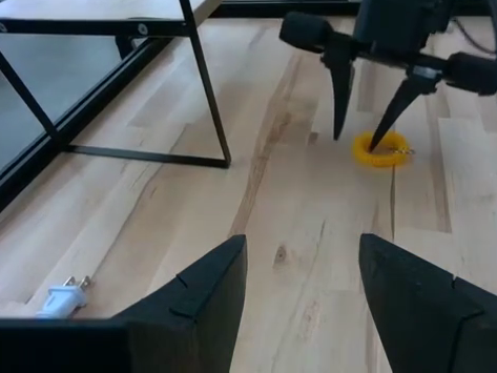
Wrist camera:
Looking down the gripper's axis, how far ahead of the tips is the white plug at pixel <66, 298>? Reply in plain English.
=> Around 9.7 centimetres forward.
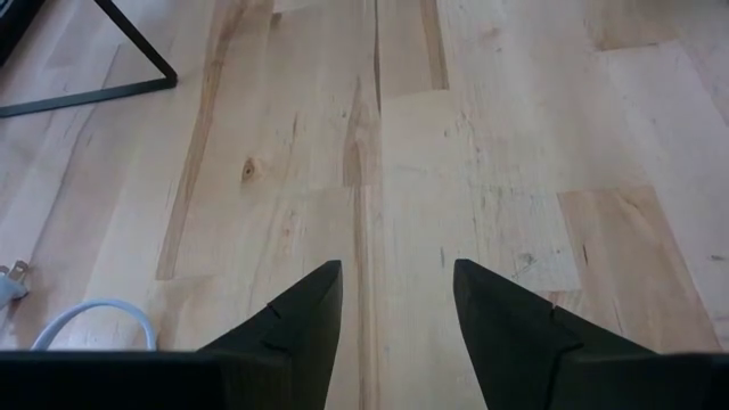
Looking down the gripper's axis, how far ahead of the tips is the white plug? Reply in plain English.
=> Around 8.5 centimetres forward.
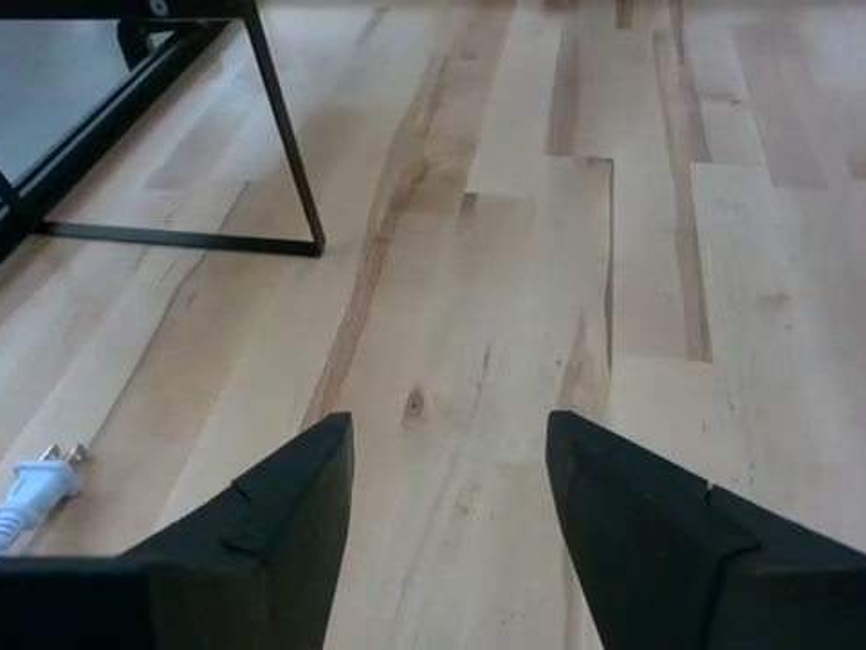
Looking down the gripper's axis, how far ahead of the tips is the white plug at pixel <47, 481>? Reply in plain English.
=> Around 10.2 centimetres forward.
